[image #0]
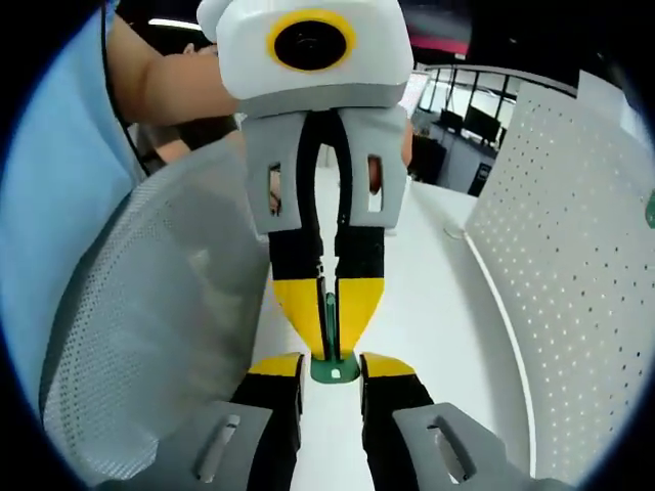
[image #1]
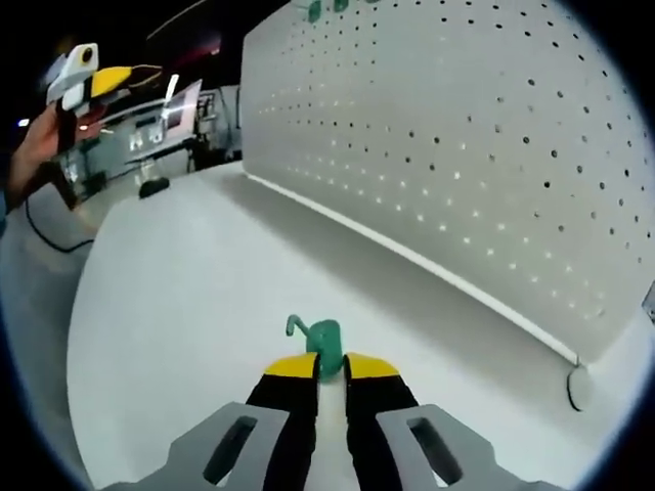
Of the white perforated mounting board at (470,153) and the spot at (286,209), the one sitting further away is the spot at (286,209).
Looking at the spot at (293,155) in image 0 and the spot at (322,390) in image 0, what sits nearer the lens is the spot at (293,155) in image 0.
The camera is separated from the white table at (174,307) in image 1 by 15.1 cm.
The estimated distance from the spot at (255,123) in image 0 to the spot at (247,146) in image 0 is 1.2 cm.
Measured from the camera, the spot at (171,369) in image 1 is 10.5 cm away.
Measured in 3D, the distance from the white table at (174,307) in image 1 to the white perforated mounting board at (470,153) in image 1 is 28.4 cm.
